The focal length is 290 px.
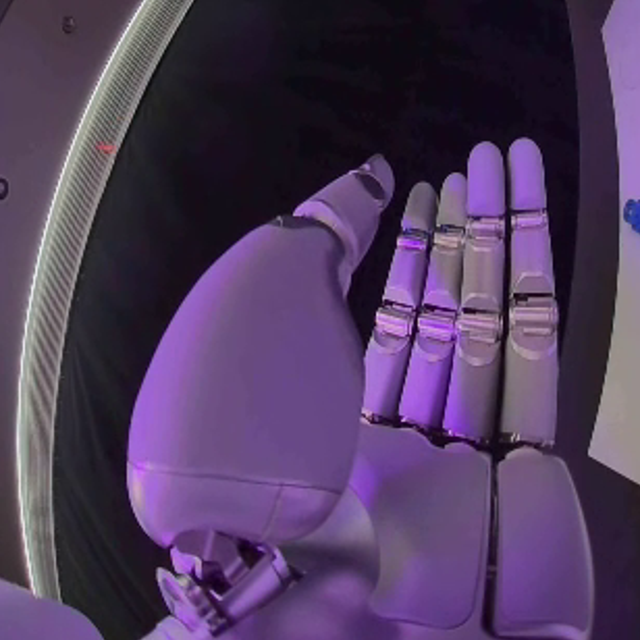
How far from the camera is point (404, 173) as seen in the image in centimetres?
59.5

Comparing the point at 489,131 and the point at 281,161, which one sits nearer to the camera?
the point at 489,131

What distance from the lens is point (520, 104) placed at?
0.495 meters

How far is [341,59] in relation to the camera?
0.665 m

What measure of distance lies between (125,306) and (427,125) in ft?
3.410

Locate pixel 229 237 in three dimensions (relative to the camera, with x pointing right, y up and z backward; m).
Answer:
(-0.248, 0.173, -0.737)

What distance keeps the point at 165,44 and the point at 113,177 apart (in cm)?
55.8

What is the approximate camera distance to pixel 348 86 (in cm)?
65.5

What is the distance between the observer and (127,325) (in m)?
0.859

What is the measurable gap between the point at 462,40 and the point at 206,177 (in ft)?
2.693

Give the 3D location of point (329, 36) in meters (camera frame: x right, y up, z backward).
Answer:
(0.018, 0.688, -0.684)

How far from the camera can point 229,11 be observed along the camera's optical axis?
850 mm

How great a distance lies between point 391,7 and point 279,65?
0.388m

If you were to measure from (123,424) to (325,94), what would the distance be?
1.066 metres

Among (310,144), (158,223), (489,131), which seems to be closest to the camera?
(489,131)

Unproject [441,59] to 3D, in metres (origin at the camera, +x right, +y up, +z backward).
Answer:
(0.320, 0.544, -0.568)

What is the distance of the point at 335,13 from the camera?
0.683m

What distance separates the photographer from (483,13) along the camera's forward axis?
0.524m

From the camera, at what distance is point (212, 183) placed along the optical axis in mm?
776

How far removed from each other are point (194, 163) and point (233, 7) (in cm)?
62.3

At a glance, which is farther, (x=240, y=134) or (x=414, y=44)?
(x=240, y=134)

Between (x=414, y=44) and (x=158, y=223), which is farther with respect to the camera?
(x=158, y=223)

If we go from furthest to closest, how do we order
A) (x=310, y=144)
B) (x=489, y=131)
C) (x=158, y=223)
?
(x=158, y=223)
(x=310, y=144)
(x=489, y=131)
